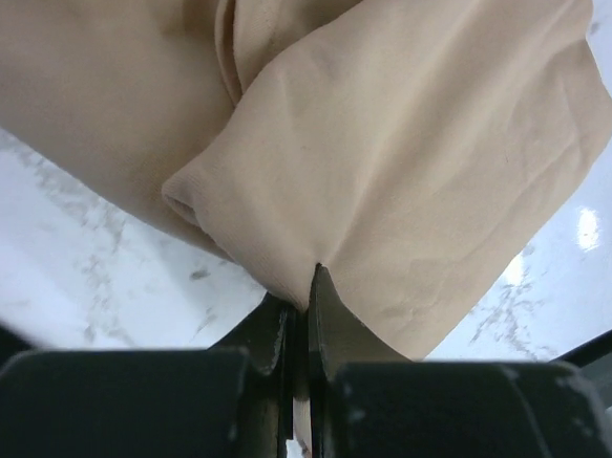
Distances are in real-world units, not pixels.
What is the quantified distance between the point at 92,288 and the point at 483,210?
0.730 ft

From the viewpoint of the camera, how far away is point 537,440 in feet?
0.098

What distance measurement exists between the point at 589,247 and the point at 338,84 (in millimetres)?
288

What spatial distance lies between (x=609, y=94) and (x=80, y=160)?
29.2cm

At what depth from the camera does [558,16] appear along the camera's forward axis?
0.206 meters

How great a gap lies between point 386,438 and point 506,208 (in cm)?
23.9

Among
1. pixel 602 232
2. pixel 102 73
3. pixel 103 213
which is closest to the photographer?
pixel 102 73

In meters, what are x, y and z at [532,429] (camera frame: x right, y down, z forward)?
(0.016, 0.014, 0.030)

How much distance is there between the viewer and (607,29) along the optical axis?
233 mm

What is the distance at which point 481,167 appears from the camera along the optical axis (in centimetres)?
22.4

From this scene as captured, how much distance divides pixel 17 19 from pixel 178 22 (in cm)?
5.8

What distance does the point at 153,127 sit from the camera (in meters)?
0.174

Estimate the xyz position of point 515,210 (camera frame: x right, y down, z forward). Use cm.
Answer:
(12.5, -1.1, 24.2)

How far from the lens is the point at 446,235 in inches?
8.92

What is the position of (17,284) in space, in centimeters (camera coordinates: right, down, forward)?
(-15.0, 2.9, 21.3)

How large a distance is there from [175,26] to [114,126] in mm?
49

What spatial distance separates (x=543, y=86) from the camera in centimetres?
22.6

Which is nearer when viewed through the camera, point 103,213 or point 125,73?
point 125,73

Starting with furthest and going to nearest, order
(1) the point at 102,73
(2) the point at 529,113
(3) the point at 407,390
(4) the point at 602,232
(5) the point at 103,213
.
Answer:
(4) the point at 602,232 > (2) the point at 529,113 > (5) the point at 103,213 > (1) the point at 102,73 > (3) the point at 407,390

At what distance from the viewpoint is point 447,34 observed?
0.186 meters

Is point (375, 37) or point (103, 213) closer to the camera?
point (375, 37)

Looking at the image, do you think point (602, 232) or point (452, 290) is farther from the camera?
point (602, 232)

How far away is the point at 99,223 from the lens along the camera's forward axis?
0.209 m
